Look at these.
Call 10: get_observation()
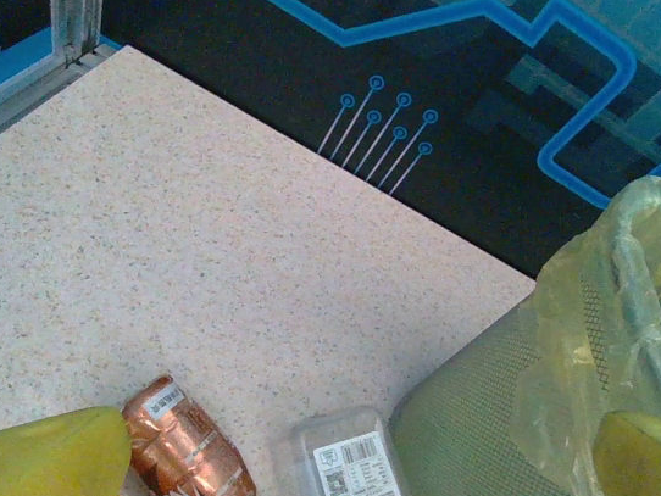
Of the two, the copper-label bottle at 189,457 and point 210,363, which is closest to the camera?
the copper-label bottle at 189,457
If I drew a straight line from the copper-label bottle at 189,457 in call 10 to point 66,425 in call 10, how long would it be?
approximately 25.2 centimeters
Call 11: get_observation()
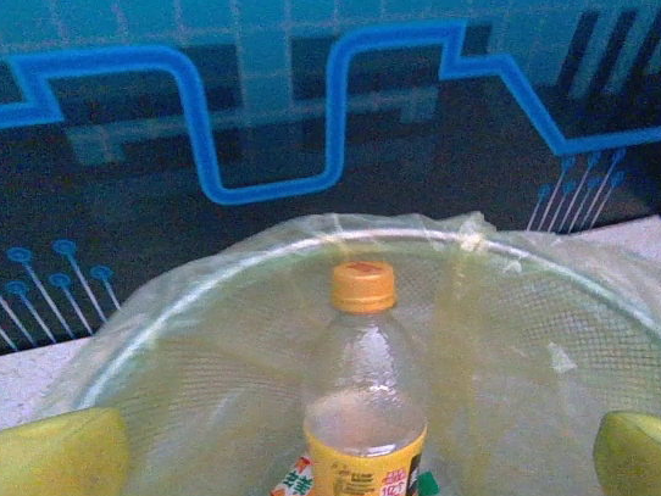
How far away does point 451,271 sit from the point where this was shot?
approximately 23.5 centimeters
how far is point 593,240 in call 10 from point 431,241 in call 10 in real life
approximately 36.0 centimeters
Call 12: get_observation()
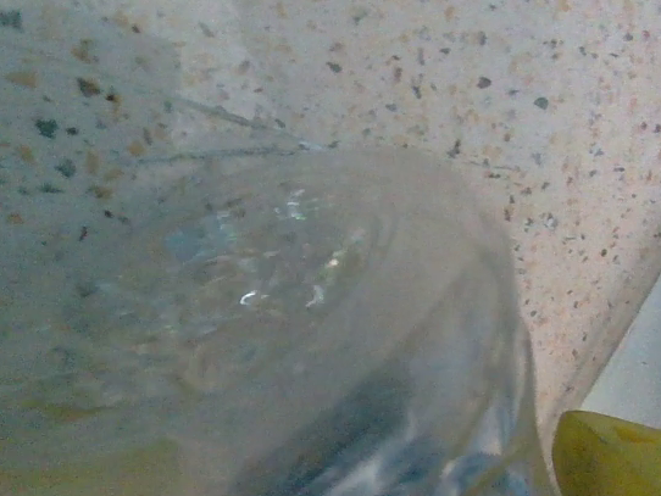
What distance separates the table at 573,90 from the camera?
approximately 11.3 centimeters
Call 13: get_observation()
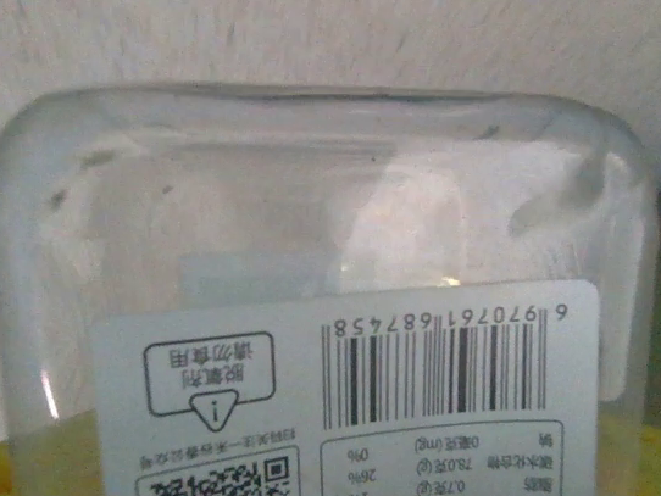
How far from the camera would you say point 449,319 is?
approximately 4.3 centimeters
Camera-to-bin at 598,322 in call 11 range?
approximately 21.2 centimeters
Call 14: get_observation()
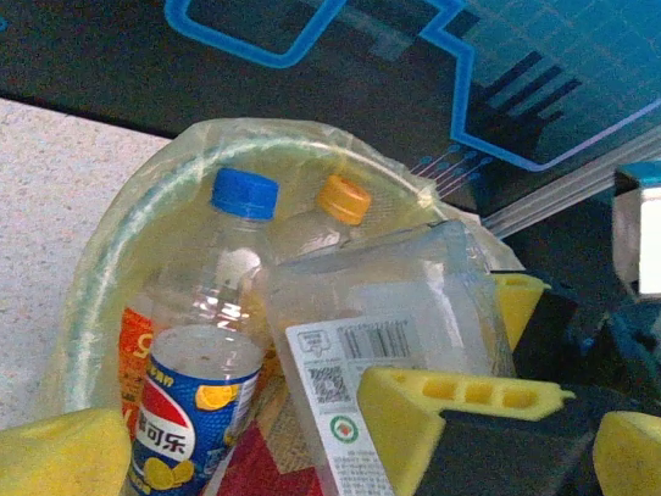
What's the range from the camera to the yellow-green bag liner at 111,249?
approximately 17.6 centimeters
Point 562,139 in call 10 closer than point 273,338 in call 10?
no
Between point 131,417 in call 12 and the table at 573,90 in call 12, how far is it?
approximately 12.0 centimeters
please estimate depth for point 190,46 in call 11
approximately 34.8 centimeters
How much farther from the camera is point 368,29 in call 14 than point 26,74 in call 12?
38.6 centimeters
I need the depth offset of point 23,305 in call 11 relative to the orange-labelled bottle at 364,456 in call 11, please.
approximately 25.2 centimeters
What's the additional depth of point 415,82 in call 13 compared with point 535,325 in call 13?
approximately 22.6 centimeters
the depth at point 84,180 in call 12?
approximately 7.3 centimeters
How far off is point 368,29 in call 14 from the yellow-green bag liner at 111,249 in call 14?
approximately 36.5 centimeters
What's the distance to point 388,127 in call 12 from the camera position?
approximately 9.3 centimeters
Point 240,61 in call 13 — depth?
approximately 26.0 centimeters
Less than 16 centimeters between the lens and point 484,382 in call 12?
yes
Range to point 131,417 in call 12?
approximately 8.4 centimeters
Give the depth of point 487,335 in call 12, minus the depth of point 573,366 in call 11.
-11.0 centimeters
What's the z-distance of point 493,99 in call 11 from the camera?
approximately 45.1 centimeters
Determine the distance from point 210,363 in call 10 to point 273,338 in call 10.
approximately 6.4 centimeters
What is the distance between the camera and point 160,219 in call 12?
approximately 7.9 centimeters
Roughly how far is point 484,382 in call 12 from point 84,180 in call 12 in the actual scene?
approximately 10.3 centimeters
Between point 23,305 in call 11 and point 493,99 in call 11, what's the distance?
approximately 49.5 centimeters
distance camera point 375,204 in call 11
approximately 50.5 centimeters
